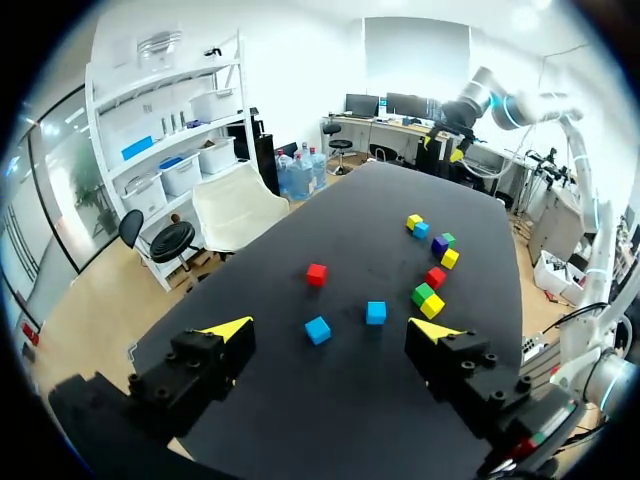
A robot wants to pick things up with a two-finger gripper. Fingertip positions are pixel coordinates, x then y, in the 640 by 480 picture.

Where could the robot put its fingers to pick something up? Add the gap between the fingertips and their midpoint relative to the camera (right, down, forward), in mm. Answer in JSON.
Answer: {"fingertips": [[405, 231], [431, 231]], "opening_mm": 81, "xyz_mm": [240, -35, 530]}

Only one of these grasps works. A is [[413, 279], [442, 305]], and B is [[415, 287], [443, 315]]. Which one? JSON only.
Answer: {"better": "B", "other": "slips"}

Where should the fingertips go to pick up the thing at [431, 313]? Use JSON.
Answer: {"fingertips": [[412, 288], [443, 314]]}

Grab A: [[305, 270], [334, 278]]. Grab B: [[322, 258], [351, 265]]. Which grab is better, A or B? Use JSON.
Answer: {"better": "A", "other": "misses"}

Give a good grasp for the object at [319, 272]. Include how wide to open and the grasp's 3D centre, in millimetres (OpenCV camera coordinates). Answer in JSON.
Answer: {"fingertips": [[304, 276], [330, 280]], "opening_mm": 54, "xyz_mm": [-25, 68, 418]}

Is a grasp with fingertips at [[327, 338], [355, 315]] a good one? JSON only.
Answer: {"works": false, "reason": "finger_hits_object"}

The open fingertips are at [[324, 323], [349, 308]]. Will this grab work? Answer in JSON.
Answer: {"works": false, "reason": "finger_hits_object"}

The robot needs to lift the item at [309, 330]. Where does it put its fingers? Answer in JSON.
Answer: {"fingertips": [[304, 341], [331, 325]]}

